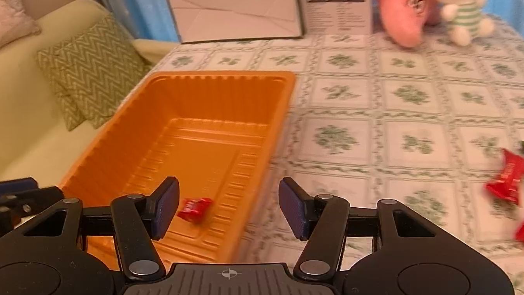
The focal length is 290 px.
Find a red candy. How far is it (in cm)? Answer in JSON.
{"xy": [194, 211], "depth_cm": 28.3}
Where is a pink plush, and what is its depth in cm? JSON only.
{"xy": [408, 6], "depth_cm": 42.3}
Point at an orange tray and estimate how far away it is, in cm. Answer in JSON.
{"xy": [206, 129], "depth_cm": 39.6}
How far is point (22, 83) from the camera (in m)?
1.003
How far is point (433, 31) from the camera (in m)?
0.456
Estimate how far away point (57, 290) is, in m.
0.043
